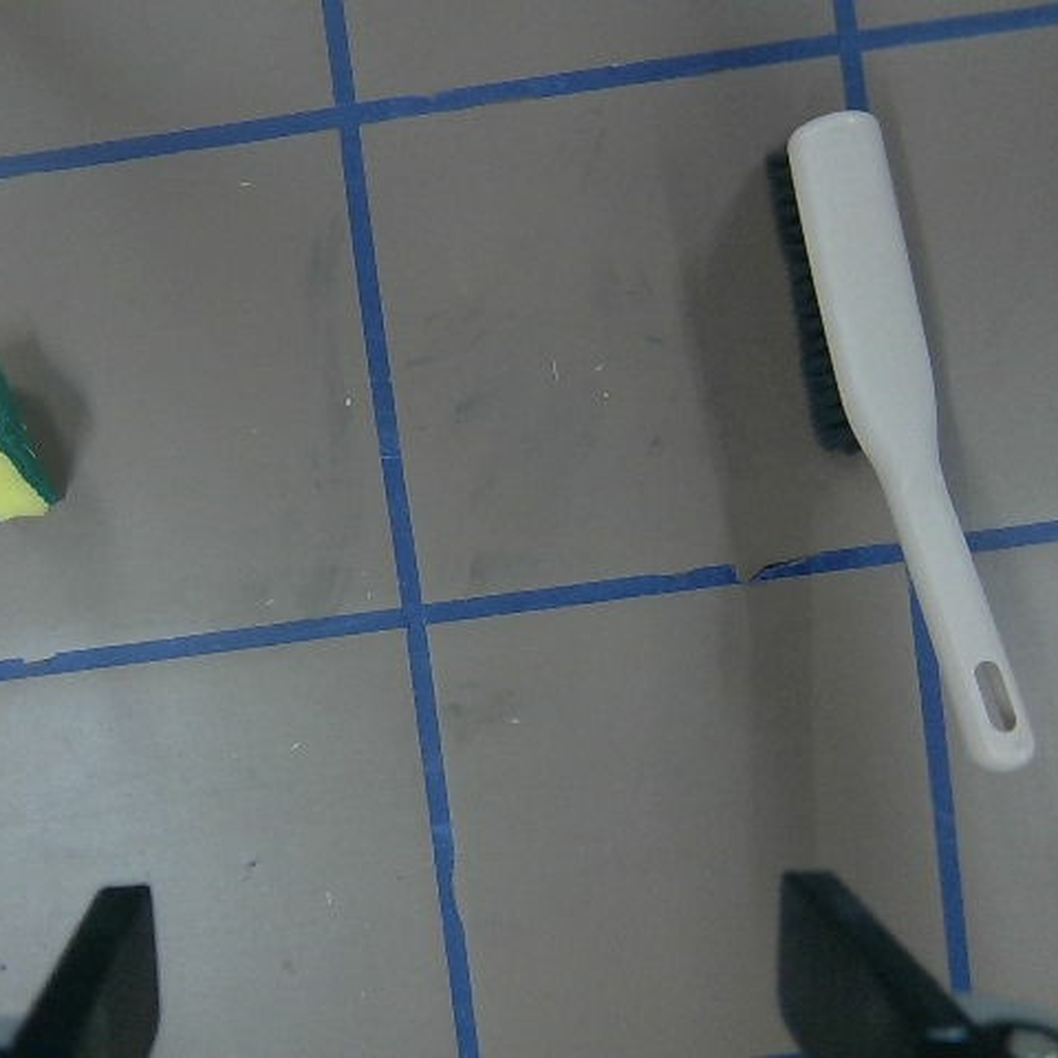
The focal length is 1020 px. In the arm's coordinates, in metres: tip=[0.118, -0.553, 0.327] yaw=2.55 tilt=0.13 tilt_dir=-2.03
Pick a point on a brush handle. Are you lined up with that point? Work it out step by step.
Brush handle: pixel (984, 695)
Going straight down, the gripper lands at: (429, 673)
Offset right in the image ≈ 0.220 m
Offset up in the image ≈ -0.006 m
Image right, in the arm's axes = (cos(yaw), sin(yaw)) = (cos(2.55), sin(2.55)) = (-0.830, 0.558)
Image up, in the arm's axes = (-sin(yaw), cos(yaw)) = (-0.558, -0.830)
Move = offset right × image right + offset up × image up = 0.220 × (-0.830, 0.558) + (-0.006) × (-0.558, -0.830) = (-0.179, 0.128) m
New position = tip + move = (0.118, -0.553) + (-0.179, 0.128) = (-0.061, -0.425) m
Distance to move = √((-0.179)² + 0.128²) = 0.220 m
Lined up (within 0.02 m)? 0.220 ≥ 0.02, so no
